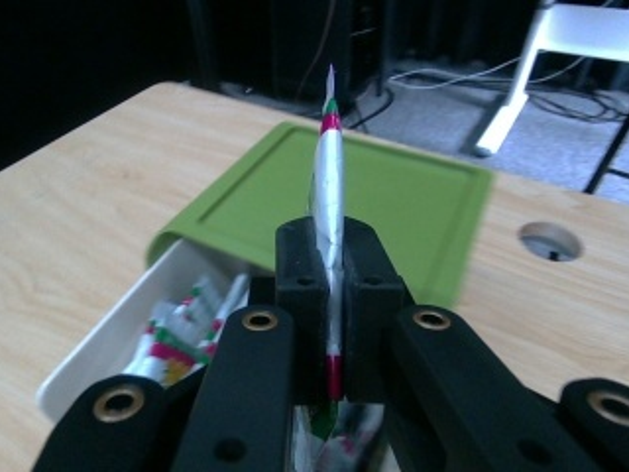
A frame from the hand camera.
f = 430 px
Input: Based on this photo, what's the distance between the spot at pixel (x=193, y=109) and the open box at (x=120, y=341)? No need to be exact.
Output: 0.44 m
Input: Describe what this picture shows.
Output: A black gripper holds a thin, shiny wrapped item above a white box with a green lid on a light wooden table.
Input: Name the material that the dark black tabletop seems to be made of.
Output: The tabletop is light-coloured, and looks like wood.
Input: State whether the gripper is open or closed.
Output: Closed on a thin wrapped item
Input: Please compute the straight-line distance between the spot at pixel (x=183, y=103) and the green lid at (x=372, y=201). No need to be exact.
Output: 0.45 m
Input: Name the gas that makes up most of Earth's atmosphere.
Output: Nitrogen
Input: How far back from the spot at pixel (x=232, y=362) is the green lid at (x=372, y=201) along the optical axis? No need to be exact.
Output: 0.17 m
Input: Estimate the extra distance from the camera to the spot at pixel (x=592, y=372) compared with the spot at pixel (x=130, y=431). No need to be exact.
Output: 0.25 m
